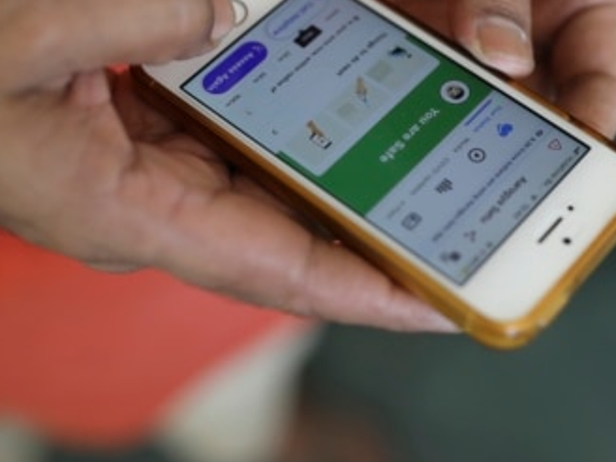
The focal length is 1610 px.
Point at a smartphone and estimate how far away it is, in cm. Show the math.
Position in the image: (406, 145)
Edges: (226, 36), (594, 265)
Apparent span = √((594 - 226)² + (265 - 36)²) = 433 px
True span ≈ 12.0 cm
Distance from the camera = focal length × true span / apparent span = 1610 × 12.0 / 433 = 44.6 cm
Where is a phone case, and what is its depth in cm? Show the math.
Position in the image: (372, 246)
Edges: (139, 89), (583, 280)
Apparent span = √((583 - 139)² + (280 - 89)²) = 483 px
True span ≈ 12.8 cm
Distance from the camera = focal length × true span / apparent span = 1610 × 12.8 / 483 = 42.7 cm
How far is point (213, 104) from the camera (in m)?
0.450
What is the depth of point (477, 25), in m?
0.427
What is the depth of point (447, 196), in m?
0.440
